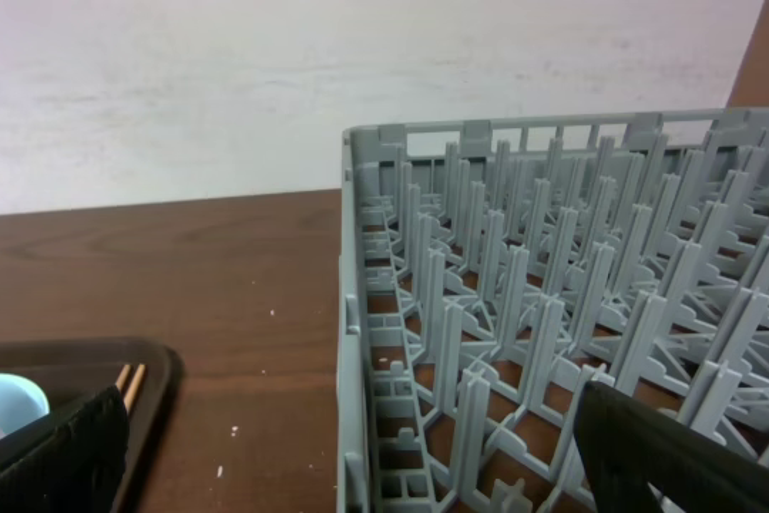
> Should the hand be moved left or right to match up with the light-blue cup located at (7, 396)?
left
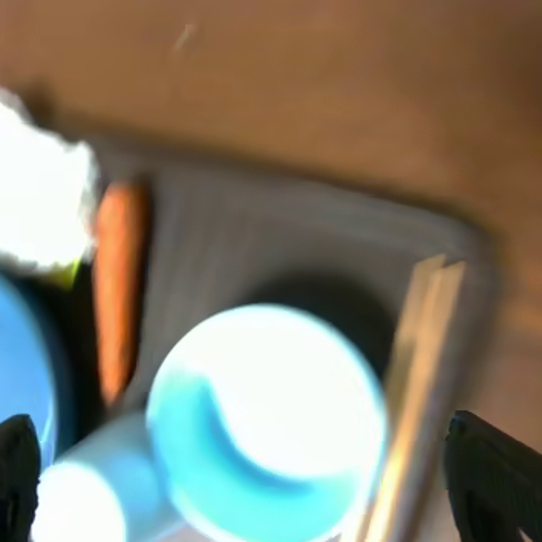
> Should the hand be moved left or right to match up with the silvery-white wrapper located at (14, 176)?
left
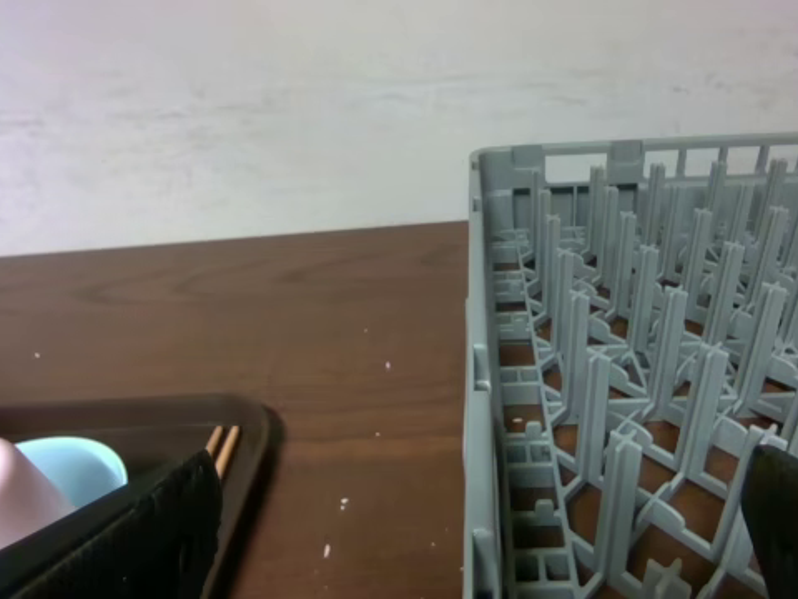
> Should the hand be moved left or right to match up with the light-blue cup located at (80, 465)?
left
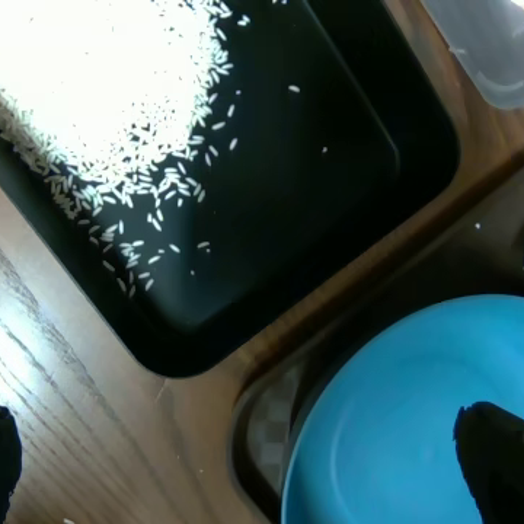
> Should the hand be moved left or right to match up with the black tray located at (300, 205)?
right
